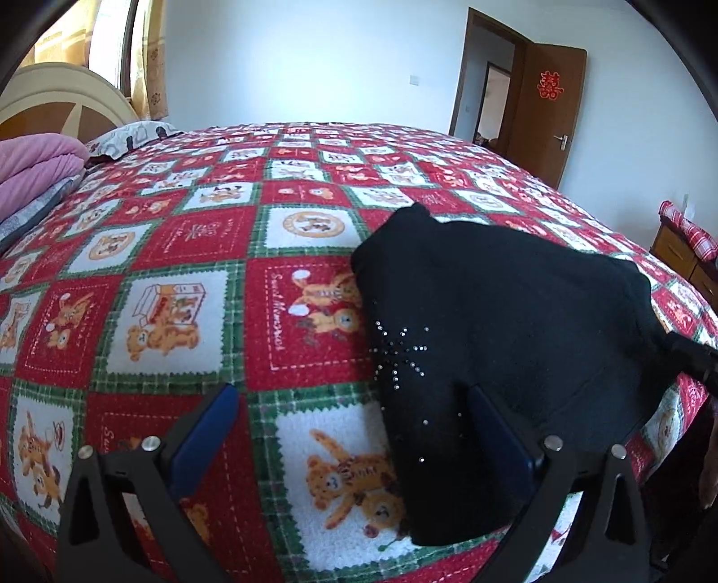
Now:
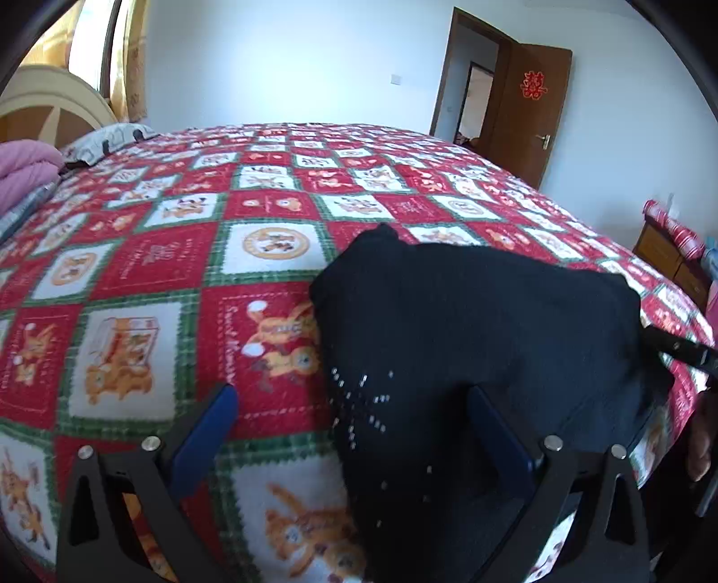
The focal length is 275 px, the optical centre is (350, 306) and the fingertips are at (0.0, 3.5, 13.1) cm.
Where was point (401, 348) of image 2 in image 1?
[435, 308]
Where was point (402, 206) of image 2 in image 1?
[427, 198]
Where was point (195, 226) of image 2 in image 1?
[235, 209]
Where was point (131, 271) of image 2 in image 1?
[174, 246]
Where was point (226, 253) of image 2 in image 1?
[267, 231]
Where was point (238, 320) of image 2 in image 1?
[284, 286]
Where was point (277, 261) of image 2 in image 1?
[316, 239]
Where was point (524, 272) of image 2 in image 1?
[542, 251]
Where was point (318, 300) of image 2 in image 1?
[357, 269]
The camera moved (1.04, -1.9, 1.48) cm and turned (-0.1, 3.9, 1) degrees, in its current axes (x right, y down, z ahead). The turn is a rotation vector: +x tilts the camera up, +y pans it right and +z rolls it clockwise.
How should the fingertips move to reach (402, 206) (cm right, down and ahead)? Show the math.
In image 1: (427, 198)
Lens distortion: small
Without the rotation = (427, 198) rotated by (0.1, -3.9, -1) degrees = (405, 198)
Disparity in y = 198 - 206 = -8 px, too small to triangulate
Depth by eye ~ 32.2 cm
Right of the camera ~ 6.4 cm
Down from the camera ~ -12.4 cm
From the fingertips = (right, down, depth) - fingertips = (6.4, -12.4, 32.2) - (0.0, 3.5, 13.1) = (6.4, -15.9, 19.1) cm
Between the fingers? no
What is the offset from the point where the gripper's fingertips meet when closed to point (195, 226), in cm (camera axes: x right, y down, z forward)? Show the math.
In image 1: (235, 209)
Lens distortion: significant, but it mostly cancels in the depth
Without the rotation = (235, 209) rotated by (0.1, -3.9, -1) degrees = (210, 208)
Disparity in y = 208 - 226 = -18 px
Pixels from centre = 208 - 306 = -98 px
Depth = (focal length * move down - pixels from centre * move ahead) / disparity = (275 * (-1.9) - (-98) * 1.48) / (-18) = (-522.5 - (-145.04)) / (-18) = -377.46 / (-18) = 21.0 cm
Right of the camera ~ -13.9 cm
Down from the camera ~ -7.1 cm
From the fingertips = (right, down, depth) - fingertips = (-13.9, -7.1, 21.0) - (0.0, 3.5, 13.1) = (-13.9, -10.6, 7.9) cm
Between the fingers? no
